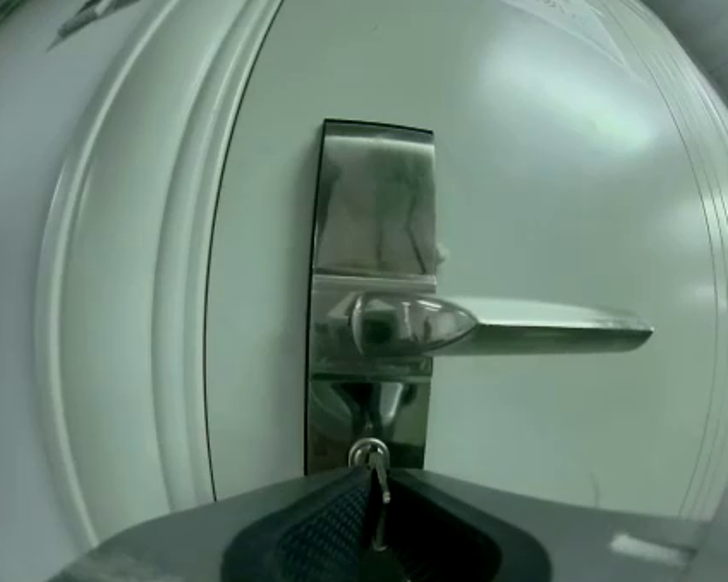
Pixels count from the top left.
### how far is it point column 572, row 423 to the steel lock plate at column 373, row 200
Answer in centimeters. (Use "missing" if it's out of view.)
19.5

